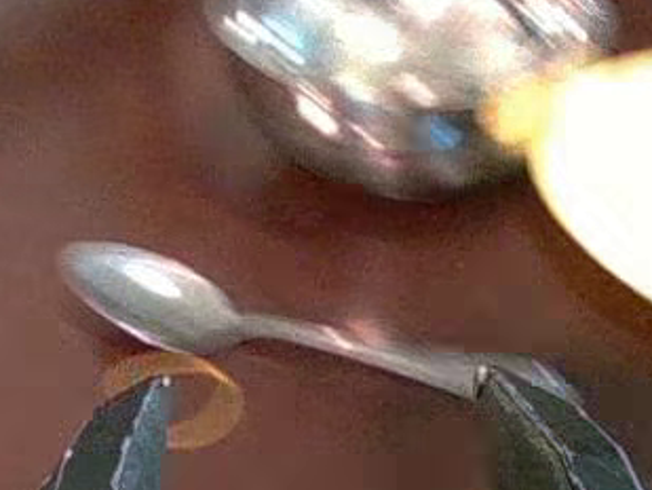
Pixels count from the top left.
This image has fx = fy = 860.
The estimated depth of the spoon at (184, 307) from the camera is 30.5 centimetres.
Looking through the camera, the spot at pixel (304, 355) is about 30.4 centimetres away.
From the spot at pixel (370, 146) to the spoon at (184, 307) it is 10.0 centimetres.
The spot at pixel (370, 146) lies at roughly 34.7 centimetres from the camera.
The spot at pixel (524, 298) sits 32.8 centimetres from the camera.
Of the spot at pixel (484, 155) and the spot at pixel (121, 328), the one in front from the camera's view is the spot at pixel (121, 328).
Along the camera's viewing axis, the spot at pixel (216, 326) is 30.3 centimetres out.
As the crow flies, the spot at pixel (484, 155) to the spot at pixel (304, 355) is 11.8 centimetres.
